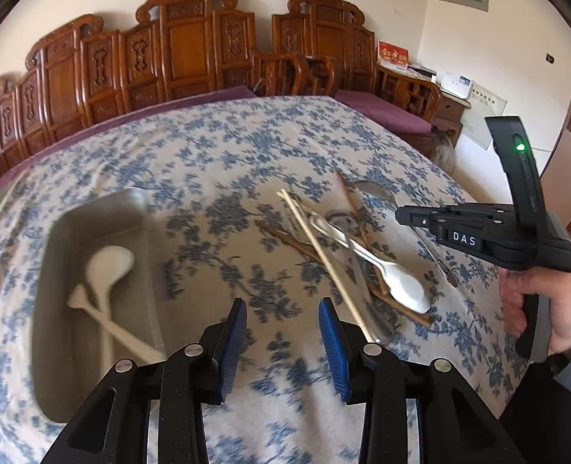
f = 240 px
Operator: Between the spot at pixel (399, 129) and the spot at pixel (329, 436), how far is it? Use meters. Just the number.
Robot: 1.107
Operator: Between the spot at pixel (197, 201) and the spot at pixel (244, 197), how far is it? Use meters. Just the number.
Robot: 0.059
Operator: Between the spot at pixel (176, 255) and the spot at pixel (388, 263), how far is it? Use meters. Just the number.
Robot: 0.206
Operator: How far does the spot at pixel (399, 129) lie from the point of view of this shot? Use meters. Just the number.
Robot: 0.916
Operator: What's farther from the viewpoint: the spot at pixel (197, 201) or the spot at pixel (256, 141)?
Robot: spot at pixel (256, 141)
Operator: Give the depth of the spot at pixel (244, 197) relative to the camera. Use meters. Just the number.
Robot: 0.289
